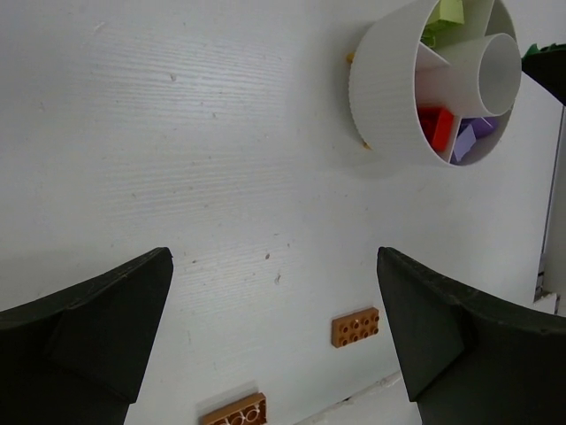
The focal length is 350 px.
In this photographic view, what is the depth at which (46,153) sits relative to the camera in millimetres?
228

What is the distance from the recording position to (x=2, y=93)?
21.1 centimetres

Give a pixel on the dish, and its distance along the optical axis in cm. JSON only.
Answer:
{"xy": [380, 88], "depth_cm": 28.4}

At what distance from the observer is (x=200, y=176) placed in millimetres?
284

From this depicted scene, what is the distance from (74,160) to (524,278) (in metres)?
0.710

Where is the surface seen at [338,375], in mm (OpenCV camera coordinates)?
(63, 190, 414)

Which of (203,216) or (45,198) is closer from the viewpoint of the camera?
(45,198)

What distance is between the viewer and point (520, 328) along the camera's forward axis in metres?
0.061

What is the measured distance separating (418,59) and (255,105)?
13.8 cm

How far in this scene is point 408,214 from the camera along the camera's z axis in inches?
16.71

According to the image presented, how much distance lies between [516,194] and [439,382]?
57.2 cm

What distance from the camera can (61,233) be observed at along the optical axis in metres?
0.241

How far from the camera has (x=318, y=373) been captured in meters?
0.396

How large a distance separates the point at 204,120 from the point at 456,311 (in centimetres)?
24.4

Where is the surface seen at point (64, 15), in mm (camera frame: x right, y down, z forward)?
(-142, -129, 219)

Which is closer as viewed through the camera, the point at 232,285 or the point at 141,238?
the point at 141,238

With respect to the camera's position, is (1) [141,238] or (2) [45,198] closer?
(2) [45,198]

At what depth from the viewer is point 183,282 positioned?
0.293 m
